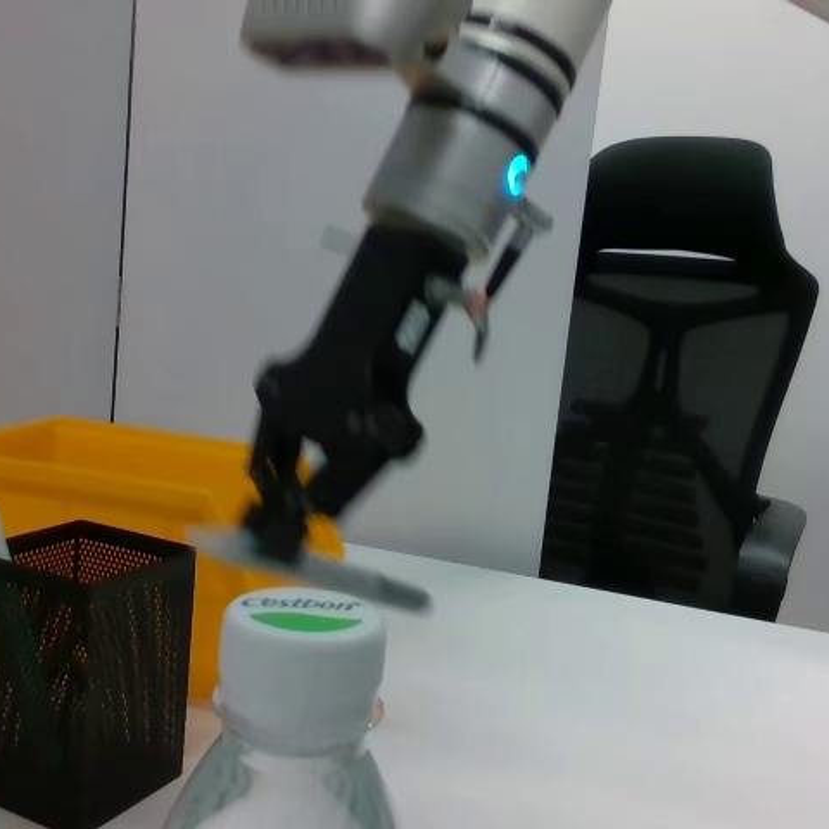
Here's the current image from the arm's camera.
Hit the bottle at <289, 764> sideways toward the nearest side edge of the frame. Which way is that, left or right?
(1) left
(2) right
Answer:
(1)
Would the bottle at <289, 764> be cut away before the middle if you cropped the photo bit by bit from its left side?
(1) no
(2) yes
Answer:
(2)
